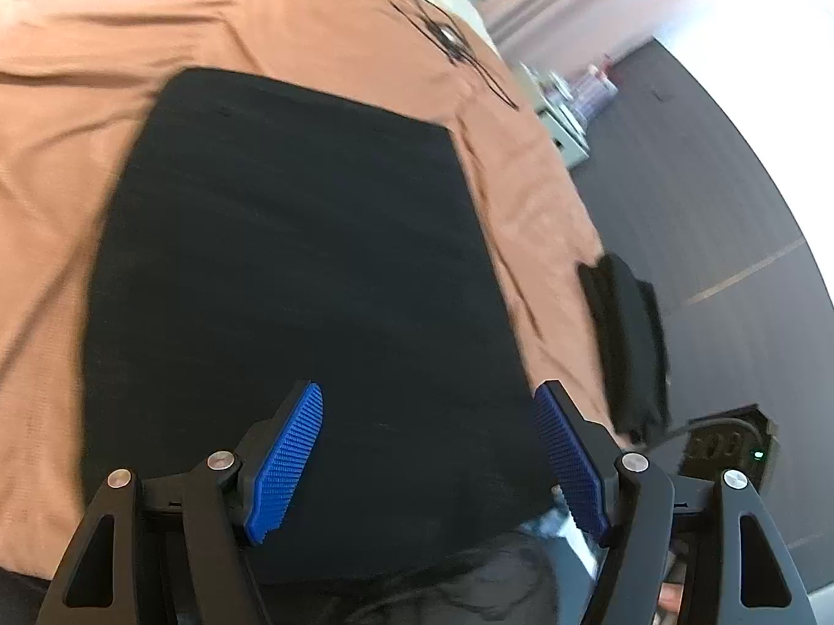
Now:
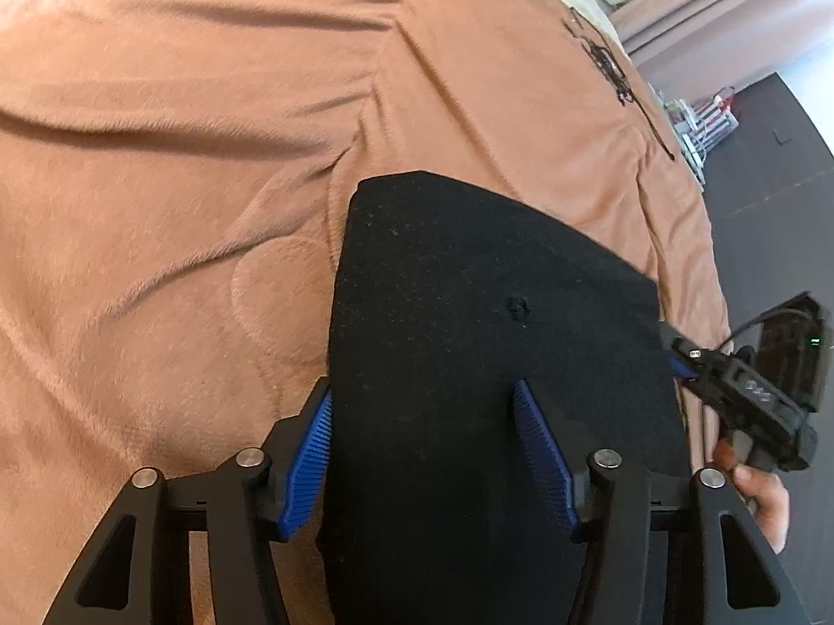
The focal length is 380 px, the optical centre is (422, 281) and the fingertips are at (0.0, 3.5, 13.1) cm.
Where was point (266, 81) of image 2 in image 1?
[127, 53]
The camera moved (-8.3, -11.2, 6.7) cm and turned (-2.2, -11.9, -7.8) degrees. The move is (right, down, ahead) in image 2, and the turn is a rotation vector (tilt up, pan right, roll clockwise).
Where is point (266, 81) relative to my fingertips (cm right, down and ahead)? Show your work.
In image 1: (127, 53)
Lens distortion: too large to triangulate
Depth ~ 13.5 cm
Right of the camera ~ -6.7 cm
Down from the camera ~ -8.5 cm
Offset = (right, down, depth) - fingertips = (-6.7, -8.5, 13.5) - (0.0, 3.5, 13.1) = (-6.7, -12.0, 0.4) cm
Between the fingers? no
